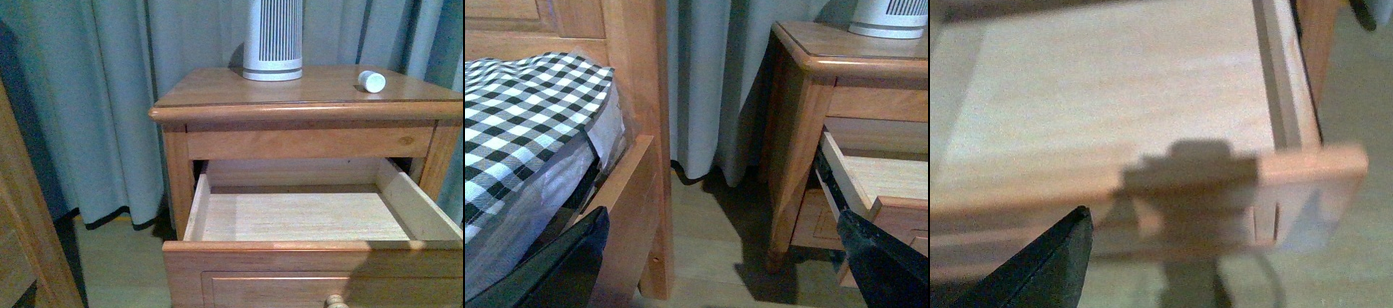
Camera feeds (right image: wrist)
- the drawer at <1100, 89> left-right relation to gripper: Left
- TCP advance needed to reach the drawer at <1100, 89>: 253 millimetres
